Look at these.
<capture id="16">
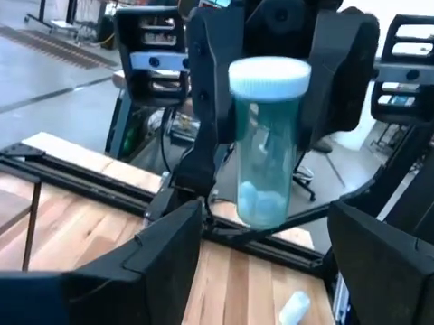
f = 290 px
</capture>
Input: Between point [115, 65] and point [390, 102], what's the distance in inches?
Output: 200.3
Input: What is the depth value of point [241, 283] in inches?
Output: 22.0
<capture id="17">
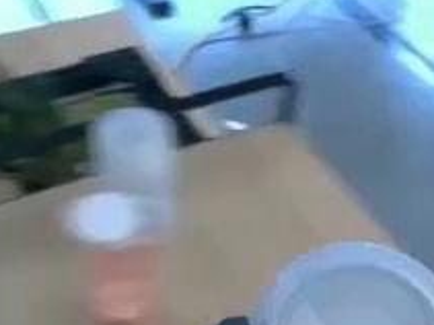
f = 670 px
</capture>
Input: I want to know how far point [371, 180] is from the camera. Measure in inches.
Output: 72.5
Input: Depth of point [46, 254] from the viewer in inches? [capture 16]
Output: 19.1
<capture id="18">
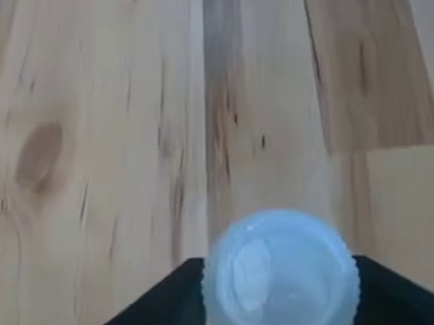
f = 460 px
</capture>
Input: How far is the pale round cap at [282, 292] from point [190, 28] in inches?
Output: 5.7
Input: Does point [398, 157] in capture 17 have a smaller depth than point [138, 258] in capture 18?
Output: nope
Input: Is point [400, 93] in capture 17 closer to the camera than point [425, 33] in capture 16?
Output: nope
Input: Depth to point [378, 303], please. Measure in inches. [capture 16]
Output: 2.8
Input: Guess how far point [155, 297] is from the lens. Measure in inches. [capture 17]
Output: 12.2
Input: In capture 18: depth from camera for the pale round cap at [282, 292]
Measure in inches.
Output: 3.5
